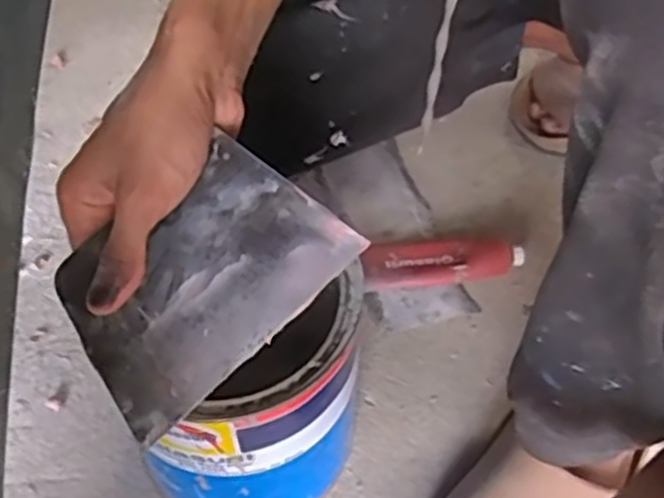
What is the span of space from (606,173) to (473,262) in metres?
0.461

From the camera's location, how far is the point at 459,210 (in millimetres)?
737

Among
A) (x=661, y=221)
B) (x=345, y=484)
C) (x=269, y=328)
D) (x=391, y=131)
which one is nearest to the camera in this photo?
(x=661, y=221)

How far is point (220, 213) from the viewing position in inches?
14.91

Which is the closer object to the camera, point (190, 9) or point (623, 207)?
point (623, 207)

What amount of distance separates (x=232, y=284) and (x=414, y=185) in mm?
411

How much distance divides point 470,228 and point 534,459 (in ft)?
0.866

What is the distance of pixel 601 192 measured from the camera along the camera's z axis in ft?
0.748

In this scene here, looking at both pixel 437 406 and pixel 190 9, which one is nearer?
pixel 190 9

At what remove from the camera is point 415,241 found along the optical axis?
27.74 inches

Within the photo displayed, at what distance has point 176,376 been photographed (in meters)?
0.373

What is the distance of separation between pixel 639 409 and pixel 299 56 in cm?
33.5

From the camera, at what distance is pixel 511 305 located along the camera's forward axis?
679 millimetres

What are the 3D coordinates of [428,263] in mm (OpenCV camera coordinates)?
(85, 13, 684)

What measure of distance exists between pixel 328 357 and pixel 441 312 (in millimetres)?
259

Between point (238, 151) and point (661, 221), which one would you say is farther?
point (238, 151)

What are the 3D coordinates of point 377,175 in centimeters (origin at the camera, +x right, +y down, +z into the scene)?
(4.5, -7.2, 75.6)

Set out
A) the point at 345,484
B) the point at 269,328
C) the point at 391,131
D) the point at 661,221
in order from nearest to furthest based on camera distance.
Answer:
the point at 661,221
the point at 269,328
the point at 345,484
the point at 391,131

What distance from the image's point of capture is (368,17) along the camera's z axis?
0.517m

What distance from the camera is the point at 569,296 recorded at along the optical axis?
290mm

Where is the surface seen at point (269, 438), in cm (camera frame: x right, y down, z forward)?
(-3.6, 10.7, 43.9)

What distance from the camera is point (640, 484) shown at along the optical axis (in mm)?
318

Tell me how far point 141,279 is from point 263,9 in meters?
0.155
